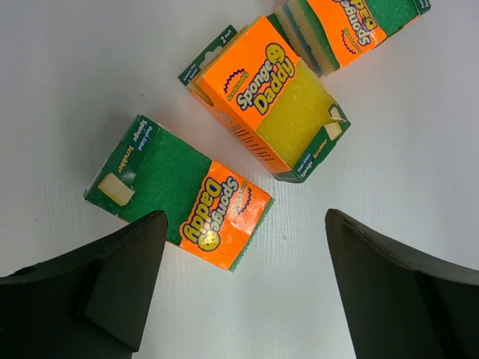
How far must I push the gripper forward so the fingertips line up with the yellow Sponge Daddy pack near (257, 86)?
0.114m

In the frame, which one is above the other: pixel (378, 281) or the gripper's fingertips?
The gripper's fingertips

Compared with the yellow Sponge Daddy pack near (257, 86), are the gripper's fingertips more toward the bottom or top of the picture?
Bottom

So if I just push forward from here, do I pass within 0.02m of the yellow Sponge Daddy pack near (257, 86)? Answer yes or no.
Yes

